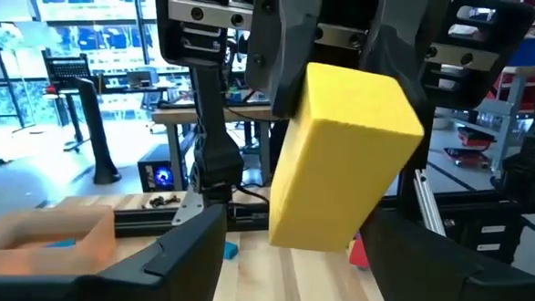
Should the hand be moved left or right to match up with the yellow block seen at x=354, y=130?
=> right
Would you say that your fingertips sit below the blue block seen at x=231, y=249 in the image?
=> no
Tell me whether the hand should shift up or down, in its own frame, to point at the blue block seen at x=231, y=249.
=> down
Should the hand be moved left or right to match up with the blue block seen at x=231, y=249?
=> left
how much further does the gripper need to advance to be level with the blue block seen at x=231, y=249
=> 309 mm
